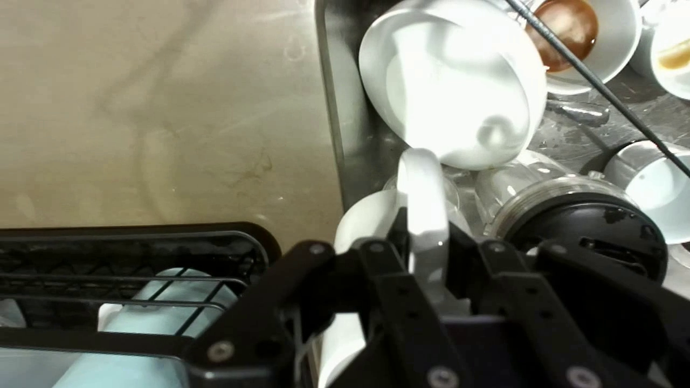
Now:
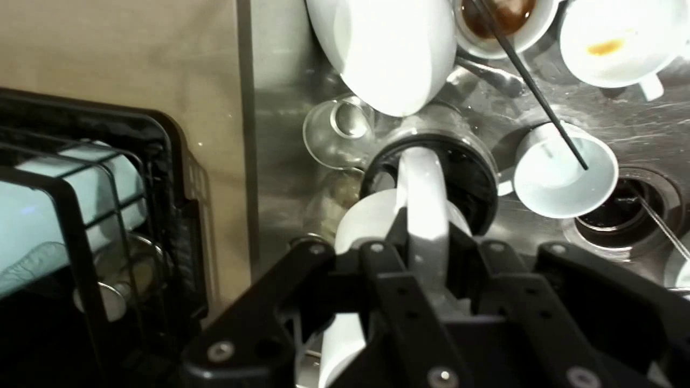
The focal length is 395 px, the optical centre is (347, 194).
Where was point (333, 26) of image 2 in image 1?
[394, 92]
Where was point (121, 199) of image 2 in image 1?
hidden
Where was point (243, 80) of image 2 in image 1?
[341, 174]
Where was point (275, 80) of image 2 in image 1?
[357, 162]
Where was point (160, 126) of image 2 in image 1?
[253, 239]
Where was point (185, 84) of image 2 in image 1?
[275, 190]
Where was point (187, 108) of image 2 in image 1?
[278, 213]
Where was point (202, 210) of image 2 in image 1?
hidden
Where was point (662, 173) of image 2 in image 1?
out of view
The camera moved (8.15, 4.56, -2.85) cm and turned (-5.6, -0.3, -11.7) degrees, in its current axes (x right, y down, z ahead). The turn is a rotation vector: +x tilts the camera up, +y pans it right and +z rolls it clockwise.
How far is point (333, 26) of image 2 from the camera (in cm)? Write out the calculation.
In image 1: (394, 92)
Lens distortion: small
Without the rotation = (394, 92) rotated by (5.6, 0.3, 11.7) degrees = (422, 62)
Shift in x = 422 - 333 = 89 px
Pixels from centre = 422 - 347 = 75 px
Depth = (focal length * move right - pixels from centre * move ahead) / shift = (395 * 8.15 - 75 * (-2.85)) / 89 = (3219.25 - (-213.75)) / 89 = 3433 / 89 = 38.6 cm
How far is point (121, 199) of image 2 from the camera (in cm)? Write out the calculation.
In image 1: hidden, so can't triangulate
Depth by eye ~ 29.9 cm
